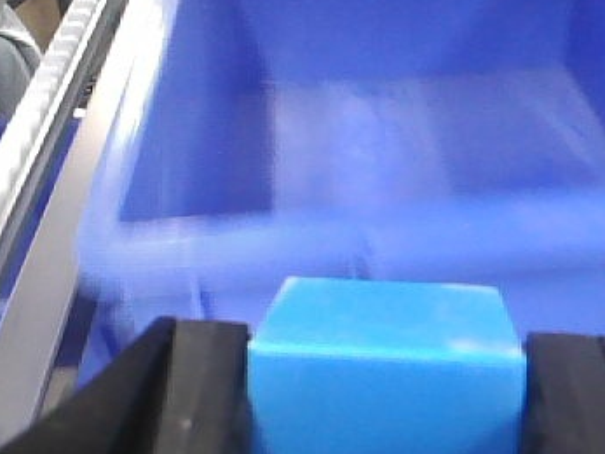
Question: Tell me the distance between the camera and the open bin seen at x=525, y=229. [millimetres] Roughly is fine.
Answer: approximately 330 millimeters

Question: Tell me the distance from the viewpoint to pixel x=419, y=2. [millimetres] Roughly is fine.
Answer: approximately 736 millimeters

Question: what is the distance from camera to pixel x=152, y=217 minus the distance to pixel x=260, y=392
[millimetres] Roughly is fine.
Answer: approximately 315 millimeters

Question: Find the distance between pixel x=197, y=159 and the camera. [millimetres] Roughly is fine.
Answer: approximately 537 millimeters

Question: How far into the scene is pixel x=314, y=48, counting from the camera, in millimetres? Roughly is fine.
Answer: approximately 767 millimeters

Question: Measure the straight-line distance from the open bin seen at x=525, y=229 to pixel x=419, y=2. [millimetres] Roughly is fine.
Answer: approximately 451 millimeters

Question: Is pixel x=496, y=189 located more distant from the camera compared to pixel x=527, y=449? (Y/N)
Answer: Y

Question: Distance, pixel x=152, y=217 to pixel x=496, y=189, in millimetres? Roughly is fine.
Answer: approximately 303 millimeters

